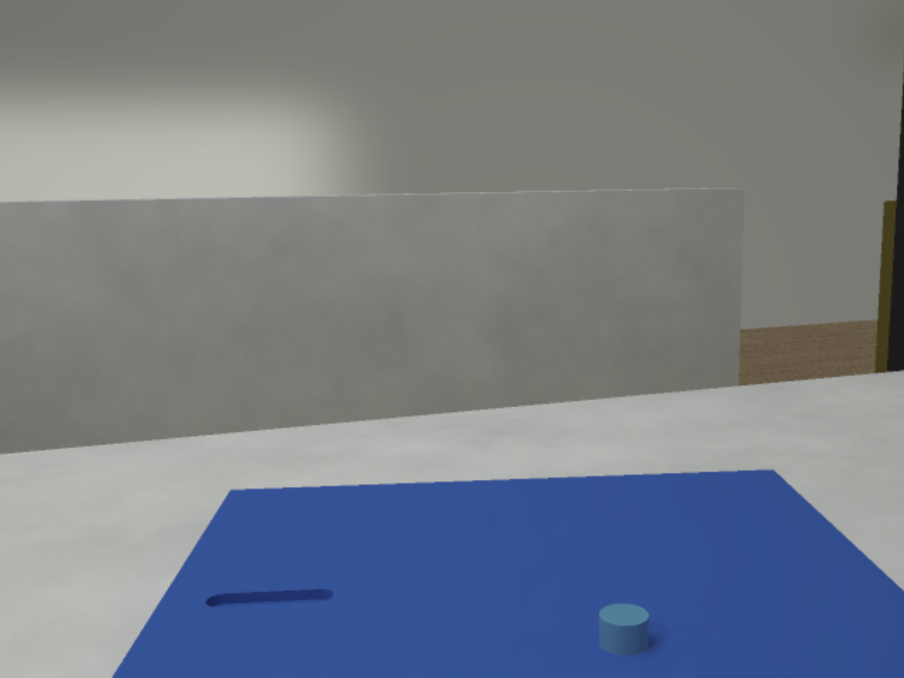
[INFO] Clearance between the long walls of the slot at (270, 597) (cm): 1cm
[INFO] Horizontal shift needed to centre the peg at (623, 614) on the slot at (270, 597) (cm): 10cm
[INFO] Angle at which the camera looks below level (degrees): 10 deg
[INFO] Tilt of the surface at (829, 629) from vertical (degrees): 90 deg
